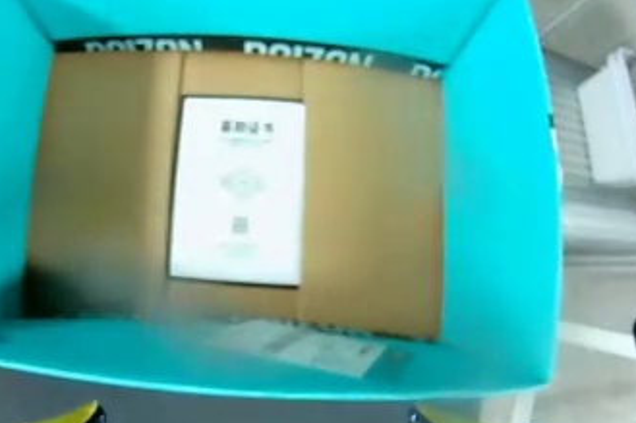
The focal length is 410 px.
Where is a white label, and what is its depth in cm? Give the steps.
Location: (238, 190)
Edges: (173, 188), (304, 195)
Size in the image = sqrt((304 - 173)^2 + (195 - 188)^2) = 131 px
Physical size ≈ 11.3 cm
Distance = focal length * physical size / size in the image = 410 * 11.3 / 131 = 35.4 cm
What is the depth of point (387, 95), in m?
0.34
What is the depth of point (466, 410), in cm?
35.6
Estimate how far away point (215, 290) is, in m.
0.34
